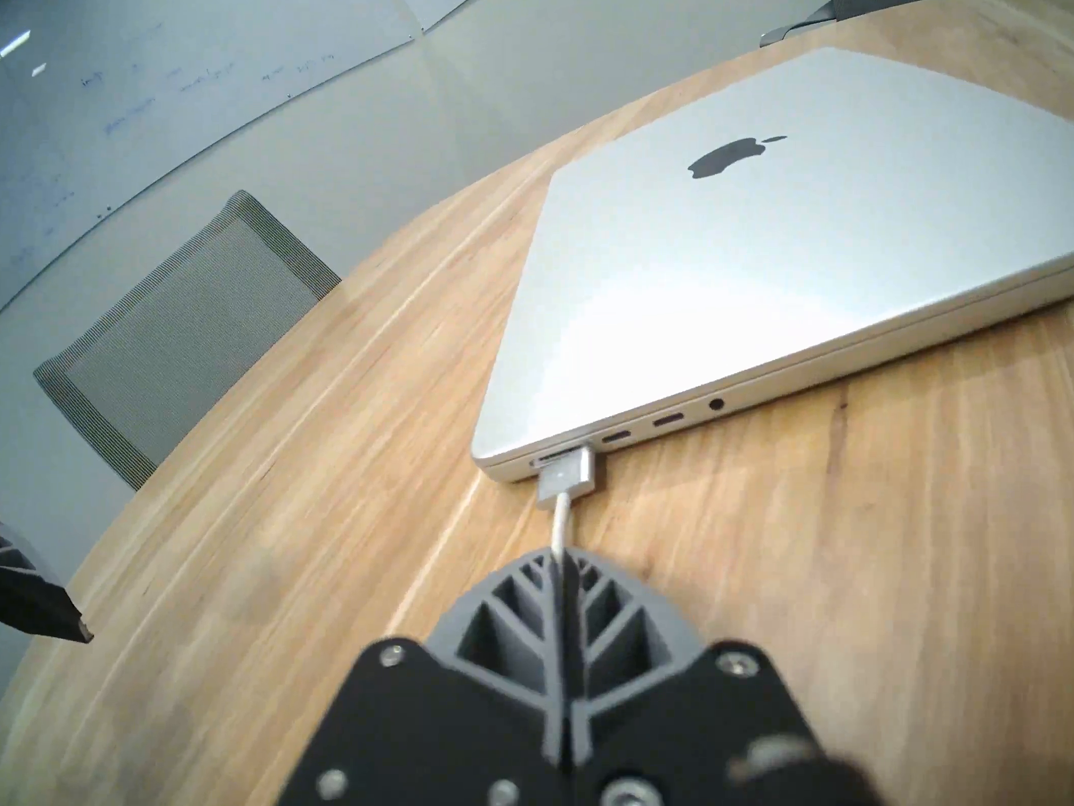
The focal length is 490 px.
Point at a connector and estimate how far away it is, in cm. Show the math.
Pixel: (571, 473)
Edges: (537, 489), (594, 465)
Apparent size = √((594 - 537)² + (489 - 465)²) = 62 px
True size ≈ 1.7 cm
Depth = focal length · true size / apparent size = 490 · 1.7 / 62 = 13.4 cm
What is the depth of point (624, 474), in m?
0.133
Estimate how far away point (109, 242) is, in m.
1.243
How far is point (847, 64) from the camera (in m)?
0.235
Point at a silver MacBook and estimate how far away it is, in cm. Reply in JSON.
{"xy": [845, 211], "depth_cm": 13.9}
